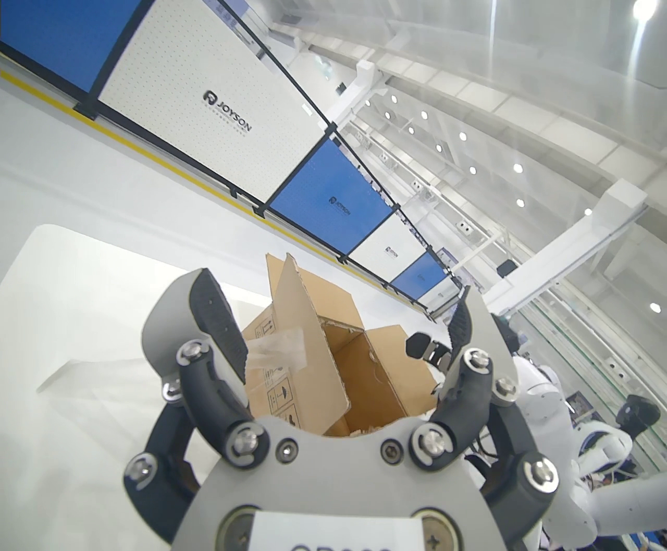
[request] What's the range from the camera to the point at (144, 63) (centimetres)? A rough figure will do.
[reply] ~151 centimetres
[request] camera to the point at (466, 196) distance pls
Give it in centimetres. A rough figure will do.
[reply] ~678 centimetres
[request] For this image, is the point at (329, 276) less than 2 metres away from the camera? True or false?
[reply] false
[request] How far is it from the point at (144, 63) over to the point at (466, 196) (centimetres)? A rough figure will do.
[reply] ~714 centimetres
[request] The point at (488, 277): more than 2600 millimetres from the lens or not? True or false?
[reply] true
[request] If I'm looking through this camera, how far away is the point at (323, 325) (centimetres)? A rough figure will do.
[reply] ~56 centimetres
